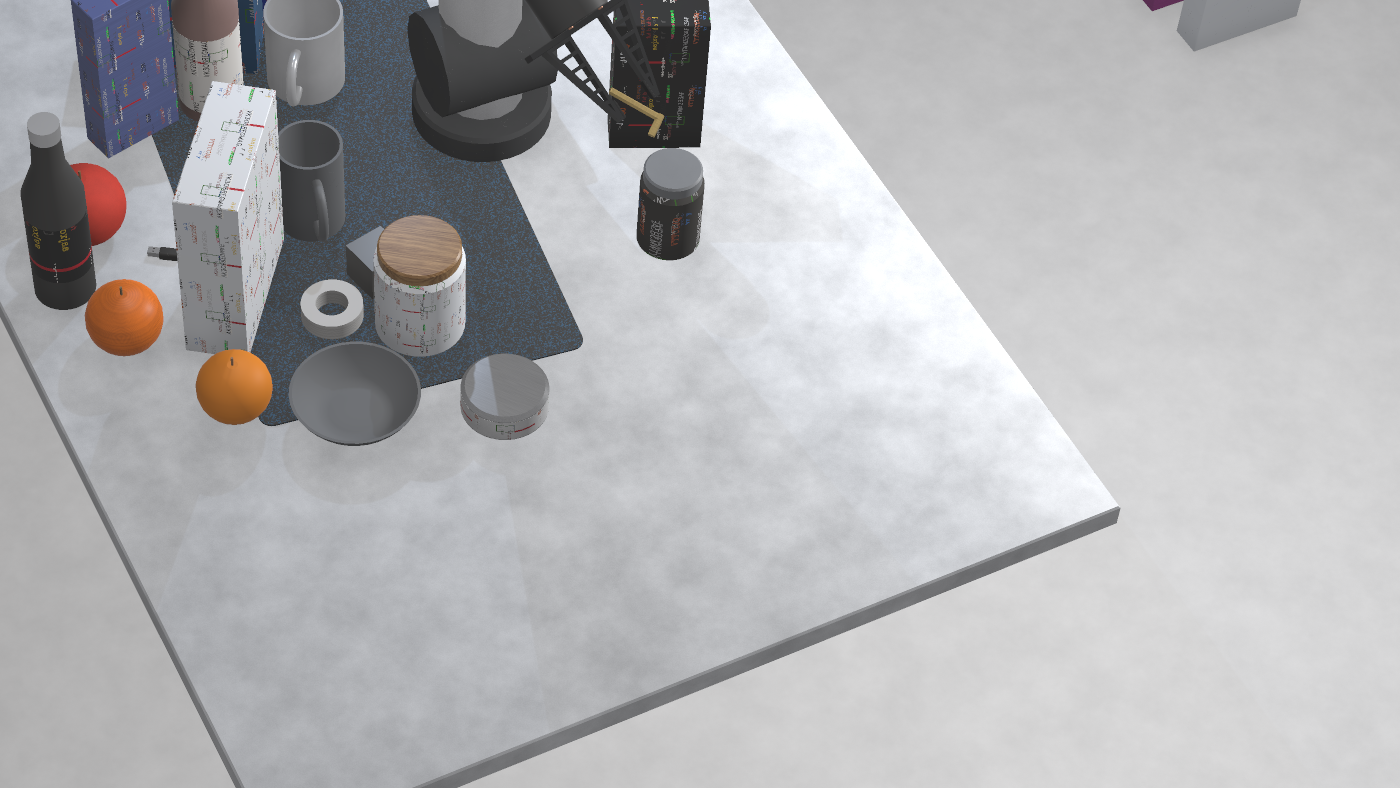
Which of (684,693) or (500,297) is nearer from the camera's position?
(684,693)

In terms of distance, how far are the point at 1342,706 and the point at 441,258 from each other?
1.529m

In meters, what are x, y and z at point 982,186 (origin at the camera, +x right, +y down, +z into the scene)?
(0.398, -0.292, 4.623)

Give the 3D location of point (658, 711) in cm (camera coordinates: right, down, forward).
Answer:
(-5.1, 39.0, 403.3)

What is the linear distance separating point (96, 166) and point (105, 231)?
0.066 meters

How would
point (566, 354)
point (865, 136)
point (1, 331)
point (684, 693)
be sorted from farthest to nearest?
1. point (865, 136)
2. point (1, 331)
3. point (566, 354)
4. point (684, 693)

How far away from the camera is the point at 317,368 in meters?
3.145

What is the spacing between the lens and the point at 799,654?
13.449 feet

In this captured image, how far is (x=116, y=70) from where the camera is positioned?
324.9cm

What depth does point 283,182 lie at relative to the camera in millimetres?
3222

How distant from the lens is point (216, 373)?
10.105 feet

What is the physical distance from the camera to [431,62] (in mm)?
3295

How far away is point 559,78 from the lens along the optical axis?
3442mm

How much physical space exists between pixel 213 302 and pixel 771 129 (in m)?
0.642

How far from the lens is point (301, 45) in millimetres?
3325

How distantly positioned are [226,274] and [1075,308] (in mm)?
1704

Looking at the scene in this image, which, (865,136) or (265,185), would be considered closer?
(265,185)
